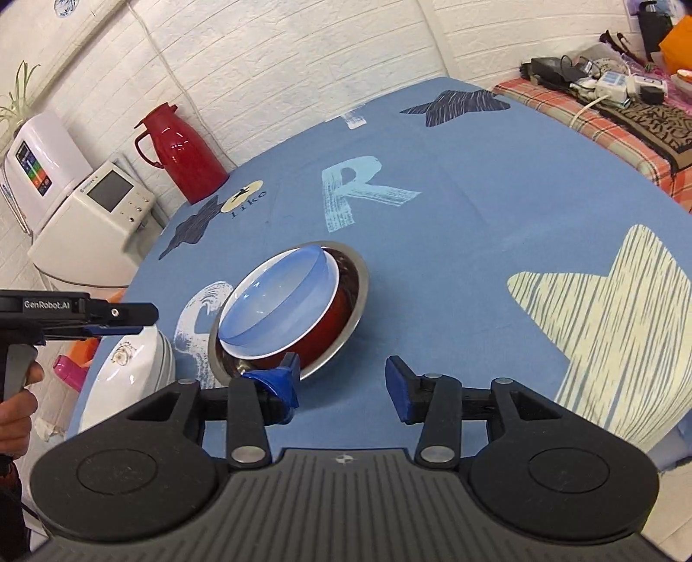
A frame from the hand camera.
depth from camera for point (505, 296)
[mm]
217 millimeters
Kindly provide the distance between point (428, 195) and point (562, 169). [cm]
15.9 centimeters
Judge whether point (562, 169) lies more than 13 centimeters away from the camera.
Yes
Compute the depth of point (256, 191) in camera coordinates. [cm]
61.5 centimeters
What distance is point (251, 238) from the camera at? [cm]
46.4 centimeters
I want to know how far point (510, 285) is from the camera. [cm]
22.0 centimeters
